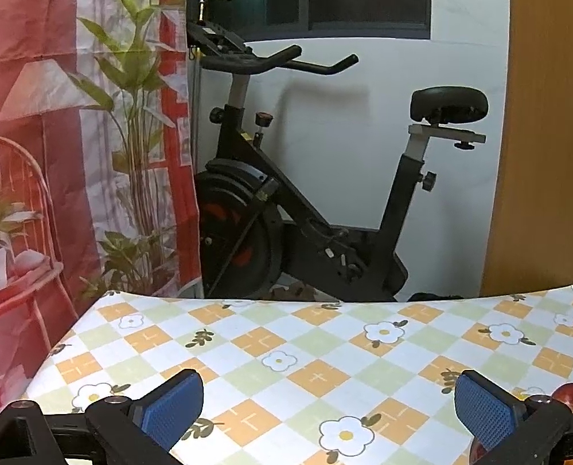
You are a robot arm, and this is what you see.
Q: For this image, determine the depth of the surface at (250, 416). Round it.
A: 42 cm
Q: What's the extra depth of the surface at (445, 171) beyond the surface at (518, 220)? Round it.
A: 60 cm
Q: I want to know how far the surface at (447, 274) is from the camera. Round it.
A: 138 cm
